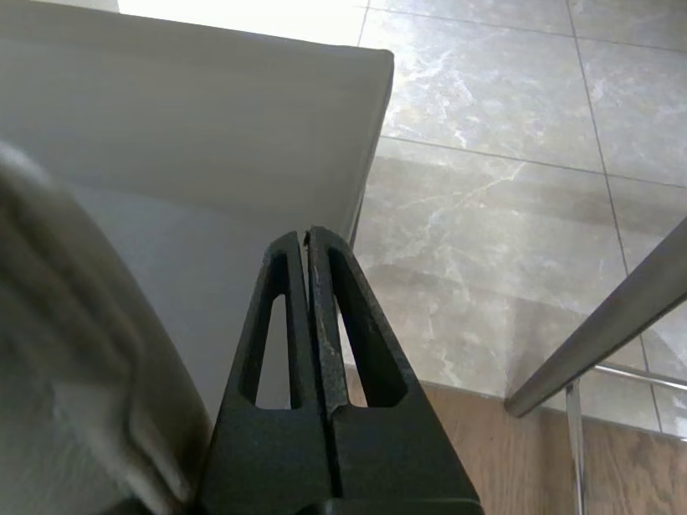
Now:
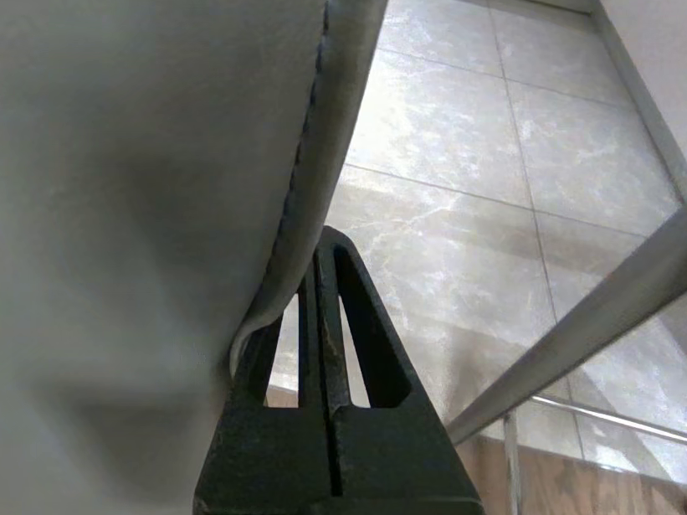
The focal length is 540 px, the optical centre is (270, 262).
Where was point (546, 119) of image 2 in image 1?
[622, 76]
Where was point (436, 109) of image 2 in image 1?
[498, 76]
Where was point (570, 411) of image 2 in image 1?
[646, 382]
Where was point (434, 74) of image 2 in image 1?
[496, 39]
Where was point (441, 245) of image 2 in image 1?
[504, 217]
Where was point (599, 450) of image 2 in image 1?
[680, 423]
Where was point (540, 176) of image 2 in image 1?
[615, 138]
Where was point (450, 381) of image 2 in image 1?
[514, 353]
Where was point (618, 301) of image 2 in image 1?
[676, 266]
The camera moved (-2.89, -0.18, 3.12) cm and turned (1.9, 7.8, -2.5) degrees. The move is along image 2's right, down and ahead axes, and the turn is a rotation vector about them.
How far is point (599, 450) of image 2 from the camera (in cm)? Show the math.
Match in image 1: (680, 423)
Lens distortion: small
With the camera's turn undone = (680, 423) rotated by (-1.9, -7.8, 2.5) degrees = (571, 443)
Parallax in x = 571 - 599 = -28 px
Pixels from centre = 571 - 270 = 301 px
Depth = (focal length * move right - pixels from centre * move ahead) / parallax = (540 * (-2.89) - 301 * 3.12) / (-28) = (-1560.6 - 939.12) / (-28) = -2499.72 / (-28) = 89.3 cm
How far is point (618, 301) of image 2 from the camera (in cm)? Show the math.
Match in image 1: (676, 266)
Lens distortion: small
With the camera's turn undone = (676, 266) rotated by (-1.9, -7.8, 2.5) degrees = (571, 298)
Parallax in x = 571 - 618 = -47 px
Pixels from centre = 571 - 270 = 301 px
Depth = (focal length * move right - pixels from centre * move ahead) / parallax = (540 * (-2.89) - 301 * 3.12) / (-47) = (-1560.6 - 939.12) / (-47) = -2499.72 / (-47) = 53.2 cm
